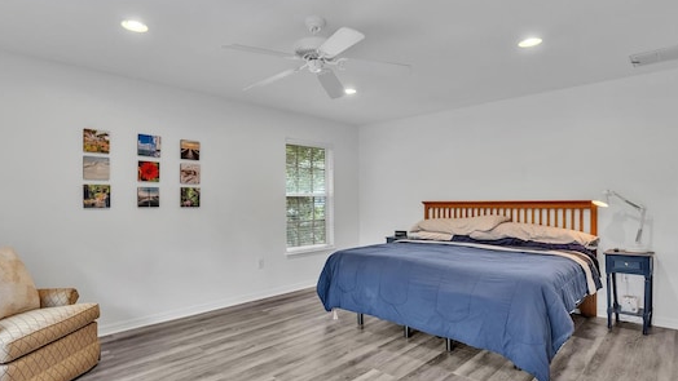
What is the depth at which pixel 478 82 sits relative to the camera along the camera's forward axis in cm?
401

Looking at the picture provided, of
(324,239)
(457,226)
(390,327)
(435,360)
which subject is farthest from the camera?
(324,239)

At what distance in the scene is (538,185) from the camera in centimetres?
448

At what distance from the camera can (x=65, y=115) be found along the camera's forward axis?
135 inches

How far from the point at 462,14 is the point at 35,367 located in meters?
3.35

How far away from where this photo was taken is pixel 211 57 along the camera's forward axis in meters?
3.28

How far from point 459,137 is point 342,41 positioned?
324 centimetres

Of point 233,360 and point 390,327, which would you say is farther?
point 390,327

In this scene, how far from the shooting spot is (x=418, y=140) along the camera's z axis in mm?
5589

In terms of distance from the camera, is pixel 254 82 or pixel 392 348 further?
pixel 254 82

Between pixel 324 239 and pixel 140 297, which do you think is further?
pixel 324 239

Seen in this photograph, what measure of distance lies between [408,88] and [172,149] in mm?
2536

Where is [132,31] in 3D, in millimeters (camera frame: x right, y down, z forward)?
(-1430, -1100, 2782)

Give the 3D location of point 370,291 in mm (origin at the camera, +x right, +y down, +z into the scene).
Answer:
(271, 864, 3363)

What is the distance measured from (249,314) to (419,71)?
296 centimetres

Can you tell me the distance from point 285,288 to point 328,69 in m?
3.23

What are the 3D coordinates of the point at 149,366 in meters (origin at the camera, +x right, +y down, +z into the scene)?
(-1.38, 1.28, 2.83)

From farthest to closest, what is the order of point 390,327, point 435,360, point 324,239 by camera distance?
point 324,239, point 390,327, point 435,360

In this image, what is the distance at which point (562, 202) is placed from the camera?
4217 mm

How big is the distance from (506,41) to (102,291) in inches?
157

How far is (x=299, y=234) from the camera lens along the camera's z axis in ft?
18.1

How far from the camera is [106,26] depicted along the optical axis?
2.70 meters

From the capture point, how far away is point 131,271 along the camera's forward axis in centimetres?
375
